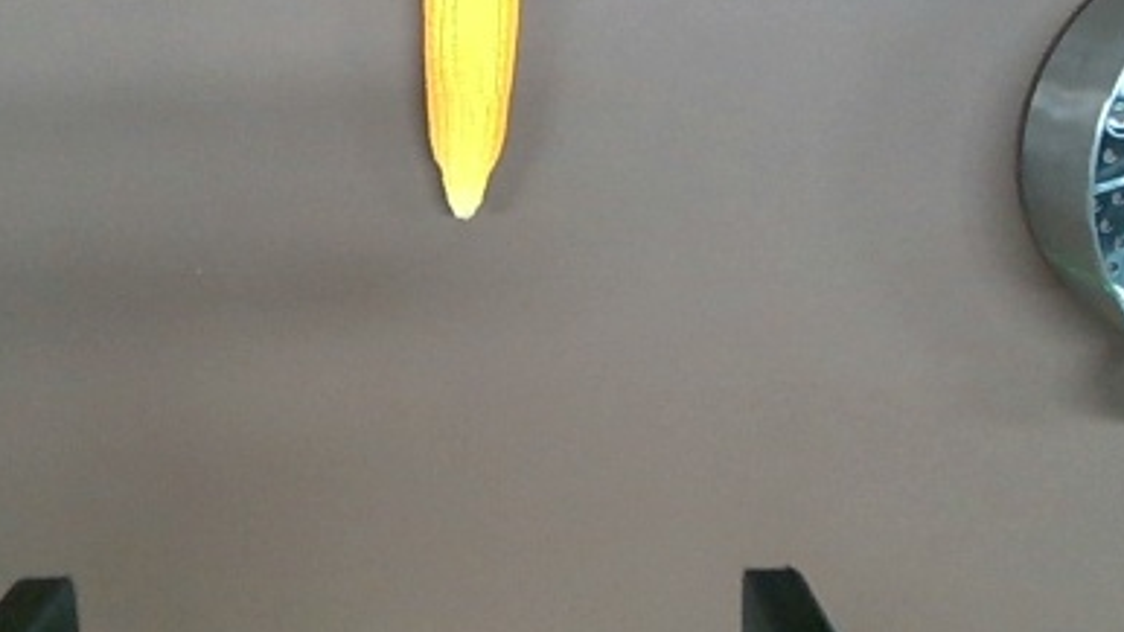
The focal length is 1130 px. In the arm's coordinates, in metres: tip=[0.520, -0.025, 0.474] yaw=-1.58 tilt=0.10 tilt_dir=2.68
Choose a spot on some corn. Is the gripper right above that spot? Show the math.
Corn: pixel (476, 30)
Where the gripper would land: (499, 115)
Gap right in the image ~ -0.012 m
Gap up in the image ~ 0.046 m
Image right, in the arm's axes = (cos(yaw), sin(yaw)) = (cos(-1.58), sin(-1.58)) = (-0.009, -1.000)
Image up, in the arm's axes = (-sin(yaw), cos(yaw)) = (1.000, -0.009)
Move = gap right * image right + gap up * image up = -0.012 * (-0.009, -1.000) + 0.046 * (1.000, -0.009) = (0.046, 0.012) m
Target = tip + move = (0.520, -0.025) + (0.046, 0.012) = (0.566, -0.013) m
Length of the move = sqrt(0.046**2 + 0.012**2) = 0.048 m
Lined up (within 0.02 m)? 0.048 >= 0.02, so no
